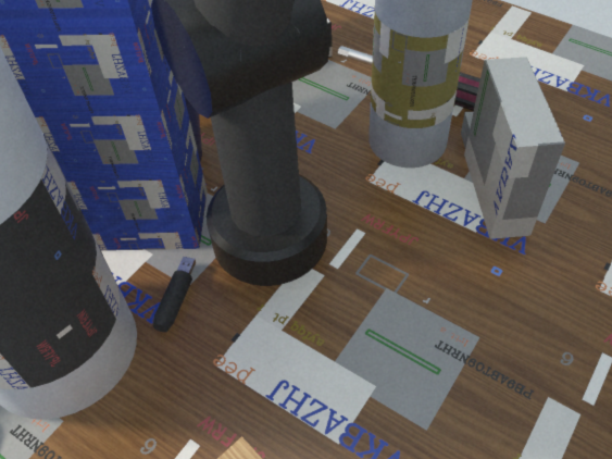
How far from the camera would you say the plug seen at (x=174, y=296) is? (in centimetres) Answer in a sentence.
The plug seen at (x=174, y=296) lies at roughly 41 centimeters from the camera.
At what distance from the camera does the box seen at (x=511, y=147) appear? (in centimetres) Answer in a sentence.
The box seen at (x=511, y=147) is at a depth of 38 centimeters.
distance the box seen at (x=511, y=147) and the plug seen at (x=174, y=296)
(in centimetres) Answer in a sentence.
The straight-line distance between the box seen at (x=511, y=147) and the plug seen at (x=174, y=296) is 22 centimeters.
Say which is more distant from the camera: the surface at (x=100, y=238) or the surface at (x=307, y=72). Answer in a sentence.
As for the surface at (x=100, y=238) and the surface at (x=307, y=72), the farther away is the surface at (x=100, y=238).
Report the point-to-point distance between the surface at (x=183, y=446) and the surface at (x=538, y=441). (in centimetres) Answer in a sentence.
Measured in 3D, the distance from the surface at (x=183, y=446) to the surface at (x=538, y=441) is 19 centimeters.
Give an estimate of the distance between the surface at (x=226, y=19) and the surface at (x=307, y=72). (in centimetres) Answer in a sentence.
The estimated distance from the surface at (x=307, y=72) to the surface at (x=226, y=19) is 6 centimeters.
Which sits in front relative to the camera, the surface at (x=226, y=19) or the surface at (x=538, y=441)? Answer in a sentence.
Checking the surface at (x=226, y=19) against the surface at (x=538, y=441), the one with less depth is the surface at (x=226, y=19).
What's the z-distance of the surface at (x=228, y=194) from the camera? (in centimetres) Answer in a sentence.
Along the camera's viewing axis, the surface at (x=228, y=194) is 39 centimeters out.
